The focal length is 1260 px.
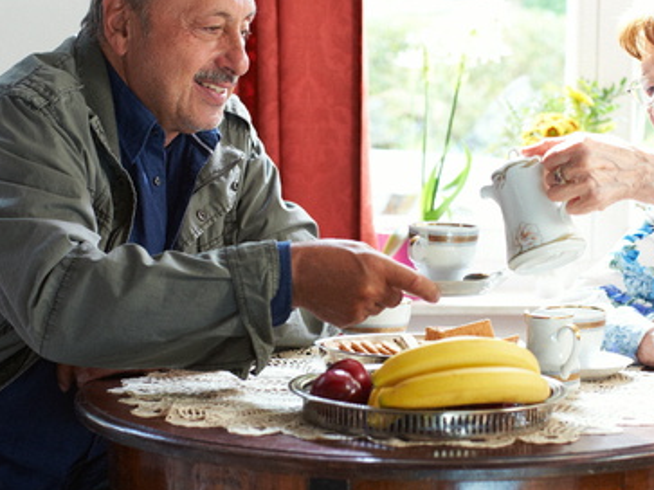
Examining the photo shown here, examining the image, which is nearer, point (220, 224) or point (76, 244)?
point (76, 244)

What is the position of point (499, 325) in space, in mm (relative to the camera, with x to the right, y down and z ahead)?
(435, 202, 3147)

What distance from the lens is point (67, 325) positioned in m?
1.57

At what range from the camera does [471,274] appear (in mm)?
1911

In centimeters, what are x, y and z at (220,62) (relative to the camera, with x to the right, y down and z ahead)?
(-17, -30, 206)

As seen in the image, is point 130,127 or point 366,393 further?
point 130,127

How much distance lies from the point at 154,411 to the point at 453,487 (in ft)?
1.39

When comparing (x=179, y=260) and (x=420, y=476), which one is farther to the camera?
(x=179, y=260)

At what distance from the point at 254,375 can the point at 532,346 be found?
0.40m

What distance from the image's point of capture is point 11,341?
1.83 meters

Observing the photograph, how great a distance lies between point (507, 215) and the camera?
1.81 m

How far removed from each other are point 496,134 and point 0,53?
49.7 inches

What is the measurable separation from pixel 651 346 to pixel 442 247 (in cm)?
38

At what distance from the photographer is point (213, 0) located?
2.03 m

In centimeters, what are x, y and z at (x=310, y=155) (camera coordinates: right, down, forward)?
(-4, -21, 298)

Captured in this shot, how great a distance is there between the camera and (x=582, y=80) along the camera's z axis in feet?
10.0

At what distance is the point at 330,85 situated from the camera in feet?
9.78

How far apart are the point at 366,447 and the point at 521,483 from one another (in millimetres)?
174

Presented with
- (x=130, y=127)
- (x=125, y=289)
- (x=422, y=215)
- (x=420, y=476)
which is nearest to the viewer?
(x=420, y=476)

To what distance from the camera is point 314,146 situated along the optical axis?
298 centimetres

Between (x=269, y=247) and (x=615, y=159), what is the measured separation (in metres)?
0.57

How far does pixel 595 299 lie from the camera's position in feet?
7.11

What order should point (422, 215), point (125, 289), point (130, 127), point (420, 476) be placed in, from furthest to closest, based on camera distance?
point (422, 215)
point (130, 127)
point (125, 289)
point (420, 476)
